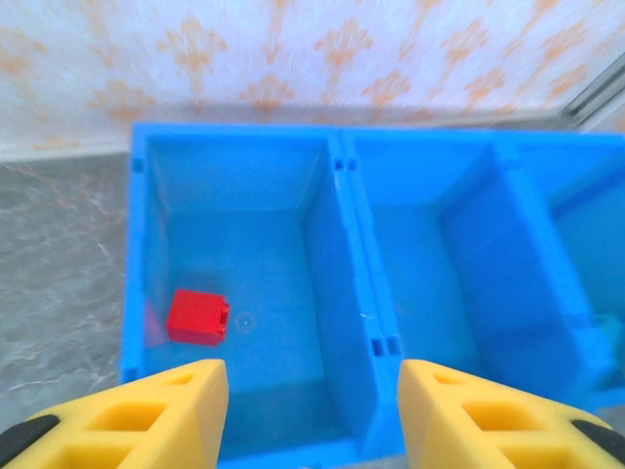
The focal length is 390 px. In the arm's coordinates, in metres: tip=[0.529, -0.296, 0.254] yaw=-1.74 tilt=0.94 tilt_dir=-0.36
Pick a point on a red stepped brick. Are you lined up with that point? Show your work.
Red stepped brick: at (198, 317)
Where the gripper would land, going straight down: (242, 412)
Gap right in the picture: about -0.041 m
Gap up in the picture: about 0.066 m
Picture right, in the arm's axes = (cos(yaw), sin(yaw)) = (cos(-1.74), sin(-1.74)) = (-0.168, -0.986)
Picture up, in the arm's axes = (-sin(yaw), cos(yaw)) = (0.986, -0.168)
Move = gap right * picture right + gap up * picture up = -0.041 * (-0.168, -0.986) + 0.066 * (0.986, -0.168) = (0.072, 0.029) m
Goal = tip + move = (0.529, -0.296) + (0.072, 0.029) = (0.601, -0.267) m
Length of the move = sqrt(0.072^2 + 0.029^2) = 0.078 m
Lined up (within 0.02 m)? 0.078 >= 0.02, so no
